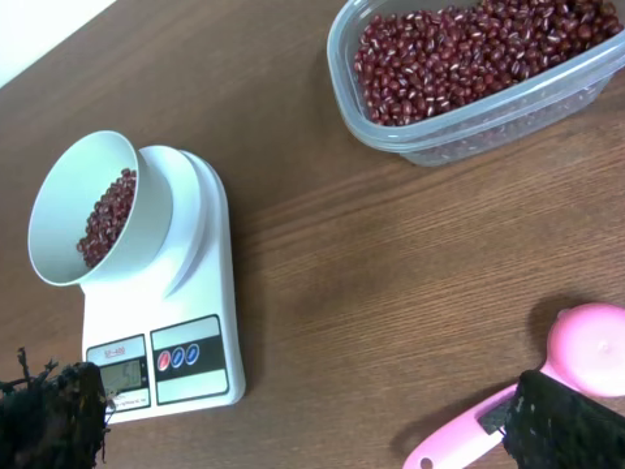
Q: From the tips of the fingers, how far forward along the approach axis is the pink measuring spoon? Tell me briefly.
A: About 8.4 cm along the axis.
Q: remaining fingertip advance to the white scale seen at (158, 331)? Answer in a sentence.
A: The white scale is 19.2 cm ahead.
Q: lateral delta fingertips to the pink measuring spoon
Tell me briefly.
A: About 13.6 cm right, I think.
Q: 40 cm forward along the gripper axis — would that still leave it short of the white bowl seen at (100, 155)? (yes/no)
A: No
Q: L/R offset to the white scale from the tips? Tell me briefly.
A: Roughly 12.1 cm left.
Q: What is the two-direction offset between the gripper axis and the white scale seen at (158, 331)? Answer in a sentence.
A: Move 12.1 cm left and 13.3 cm down.
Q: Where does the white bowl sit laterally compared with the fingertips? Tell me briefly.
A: Looks like 17.5 cm left.
